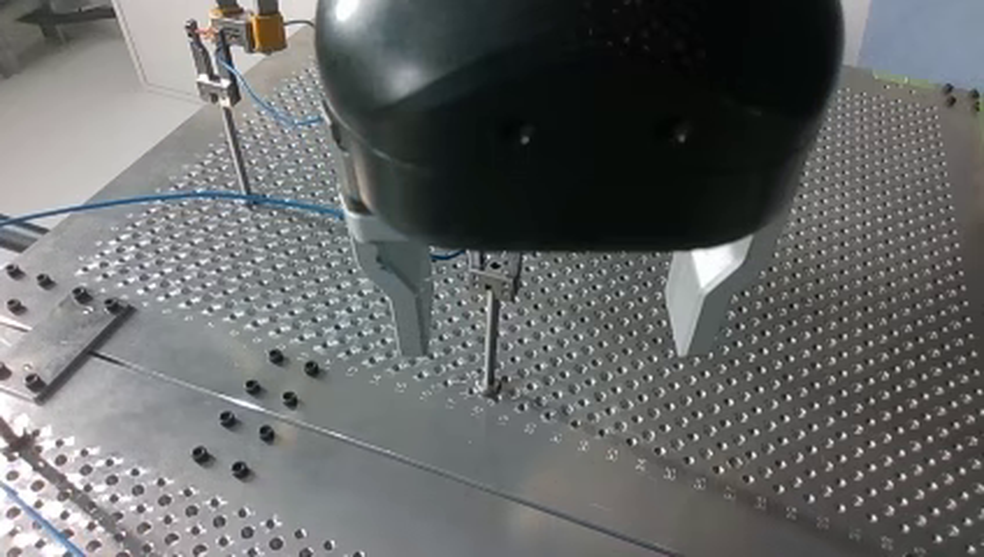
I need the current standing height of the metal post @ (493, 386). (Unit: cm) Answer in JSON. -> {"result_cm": 9.3}
